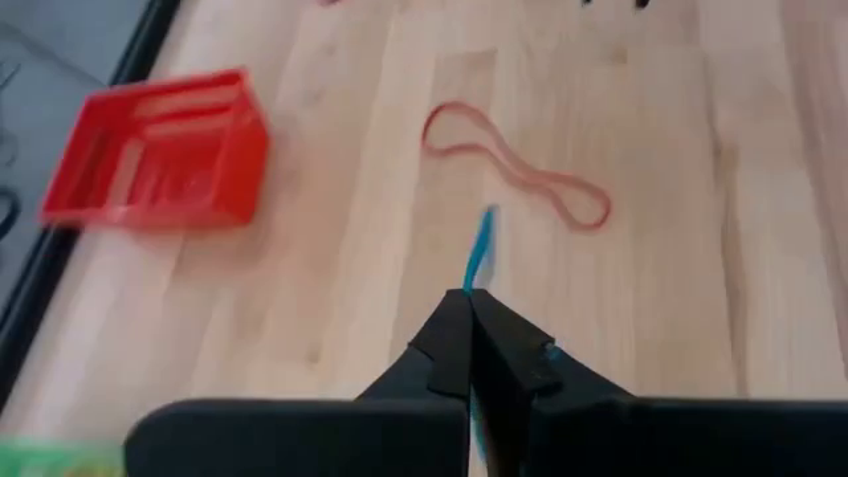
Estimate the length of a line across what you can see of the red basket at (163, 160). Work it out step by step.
True size ≈ 15.2 cm
Opposite edges: (66, 149), (266, 149)
Size in pixels = 266 - 66 = 200 px
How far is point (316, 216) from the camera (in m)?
0.316
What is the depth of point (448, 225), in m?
0.286
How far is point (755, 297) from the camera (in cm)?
22.7
